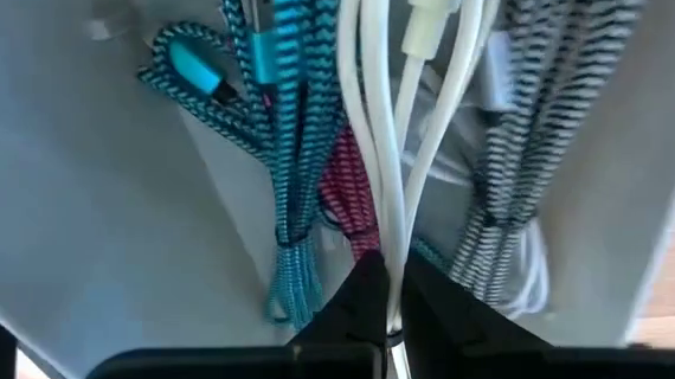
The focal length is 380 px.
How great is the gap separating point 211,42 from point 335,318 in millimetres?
86

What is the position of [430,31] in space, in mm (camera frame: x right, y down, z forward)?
(22, -37, 90)

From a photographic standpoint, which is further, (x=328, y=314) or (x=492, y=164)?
(x=492, y=164)

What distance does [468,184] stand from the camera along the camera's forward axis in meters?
0.12

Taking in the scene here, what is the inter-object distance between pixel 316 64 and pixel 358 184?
0.04 metres

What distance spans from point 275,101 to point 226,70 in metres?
0.03

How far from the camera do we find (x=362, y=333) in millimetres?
62

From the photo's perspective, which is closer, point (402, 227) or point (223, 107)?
point (402, 227)

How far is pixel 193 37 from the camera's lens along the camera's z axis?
112mm

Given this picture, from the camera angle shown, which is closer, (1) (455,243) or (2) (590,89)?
(2) (590,89)

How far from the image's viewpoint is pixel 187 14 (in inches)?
4.43

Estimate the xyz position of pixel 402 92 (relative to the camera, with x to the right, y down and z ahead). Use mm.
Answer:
(16, -24, 96)

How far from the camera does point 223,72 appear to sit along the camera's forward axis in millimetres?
115

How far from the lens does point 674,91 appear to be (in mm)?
81

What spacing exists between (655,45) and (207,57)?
0.11m

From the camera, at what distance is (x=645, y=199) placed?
3.68 inches

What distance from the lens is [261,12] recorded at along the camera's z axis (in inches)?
3.63

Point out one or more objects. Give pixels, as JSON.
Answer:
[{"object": "black-and-white braided cable", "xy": [528, 134]}, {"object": "teal braided cable", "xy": [282, 121]}]
